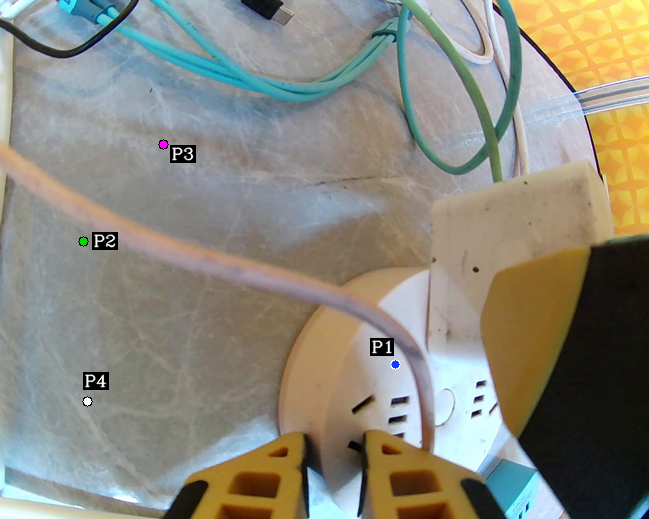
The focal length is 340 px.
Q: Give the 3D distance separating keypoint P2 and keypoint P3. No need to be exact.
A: 38 mm
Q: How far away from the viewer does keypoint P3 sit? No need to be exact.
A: 90 mm
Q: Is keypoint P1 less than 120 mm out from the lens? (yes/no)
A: yes
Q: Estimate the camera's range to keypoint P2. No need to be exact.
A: 77 mm
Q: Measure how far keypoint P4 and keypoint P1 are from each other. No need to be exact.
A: 94 mm
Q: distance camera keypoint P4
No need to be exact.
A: 75 mm
